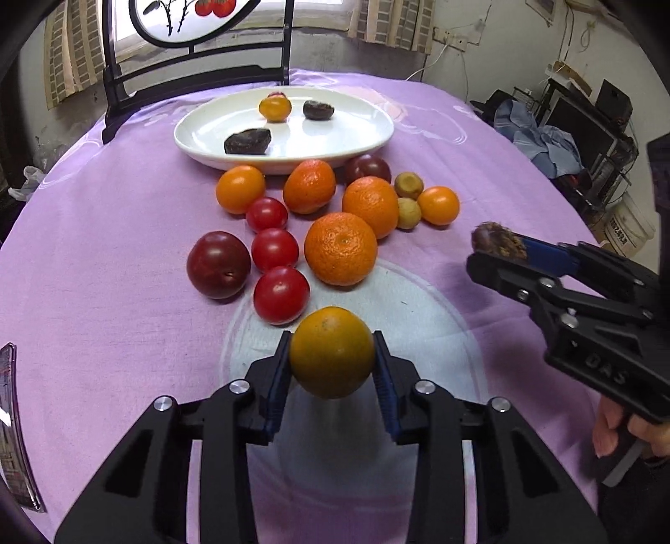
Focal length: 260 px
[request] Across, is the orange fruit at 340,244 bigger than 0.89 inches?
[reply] Yep
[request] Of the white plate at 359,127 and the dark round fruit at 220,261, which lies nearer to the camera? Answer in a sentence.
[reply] The dark round fruit sits closer.
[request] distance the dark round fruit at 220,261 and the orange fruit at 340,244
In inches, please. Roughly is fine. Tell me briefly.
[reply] ~3 inches
